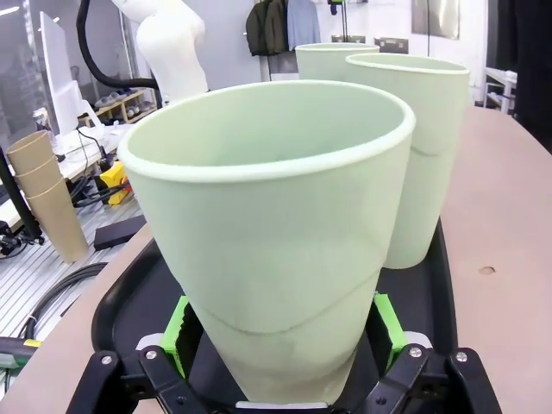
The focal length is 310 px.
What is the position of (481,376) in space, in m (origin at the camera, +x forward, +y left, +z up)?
(0.074, -0.063, -0.049)

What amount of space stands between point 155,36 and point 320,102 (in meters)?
0.537

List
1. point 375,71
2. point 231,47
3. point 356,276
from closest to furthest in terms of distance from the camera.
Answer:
point 356,276
point 375,71
point 231,47

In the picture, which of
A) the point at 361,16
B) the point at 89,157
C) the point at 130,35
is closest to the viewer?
the point at 89,157

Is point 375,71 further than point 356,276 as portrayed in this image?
Yes

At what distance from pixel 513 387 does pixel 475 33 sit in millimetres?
4115

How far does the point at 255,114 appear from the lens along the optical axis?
126 millimetres

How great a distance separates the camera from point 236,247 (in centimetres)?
6.3

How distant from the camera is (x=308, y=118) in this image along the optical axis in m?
0.124

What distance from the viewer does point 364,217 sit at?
0.065 metres

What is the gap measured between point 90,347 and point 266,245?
0.221 metres

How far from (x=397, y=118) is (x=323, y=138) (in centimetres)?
4.7

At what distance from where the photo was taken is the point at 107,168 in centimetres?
65.4

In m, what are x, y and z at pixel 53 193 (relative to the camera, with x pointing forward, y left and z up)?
(0.436, 0.382, 0.042)

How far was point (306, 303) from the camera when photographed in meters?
0.074

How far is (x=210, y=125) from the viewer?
0.392 feet

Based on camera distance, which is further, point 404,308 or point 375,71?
point 404,308

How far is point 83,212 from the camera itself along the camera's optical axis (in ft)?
2.180

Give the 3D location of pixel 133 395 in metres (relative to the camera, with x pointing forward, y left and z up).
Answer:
(0.090, 0.051, -0.063)

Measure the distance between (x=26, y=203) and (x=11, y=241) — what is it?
129 millimetres

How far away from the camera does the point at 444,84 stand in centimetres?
14.6

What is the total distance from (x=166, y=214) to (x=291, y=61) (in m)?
4.039

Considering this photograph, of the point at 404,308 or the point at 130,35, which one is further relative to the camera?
the point at 130,35
